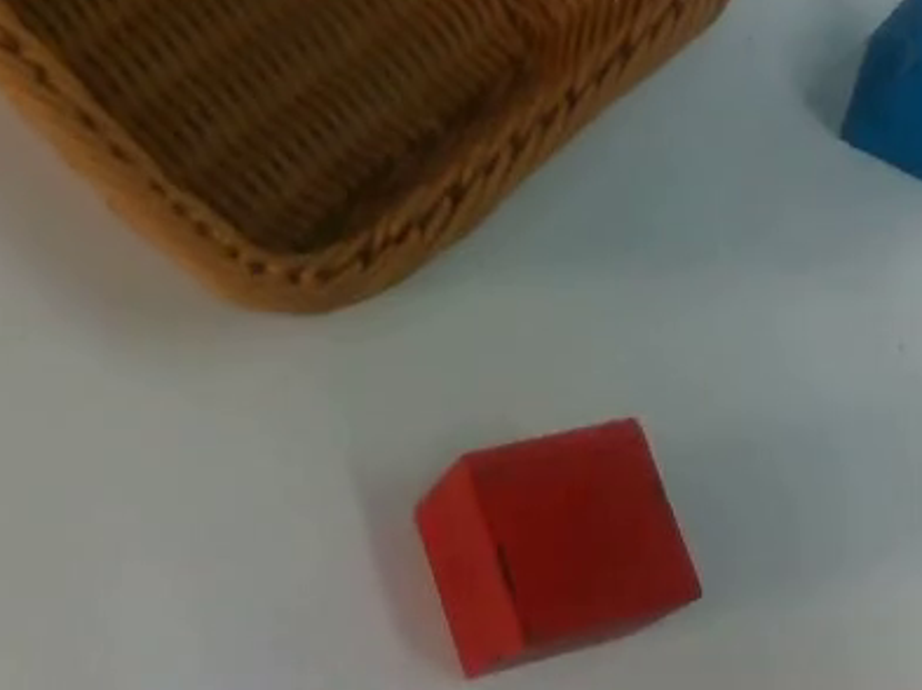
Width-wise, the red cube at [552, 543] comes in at 6.3 centimetres.
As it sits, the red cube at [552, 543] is 5.2 centimetres tall.
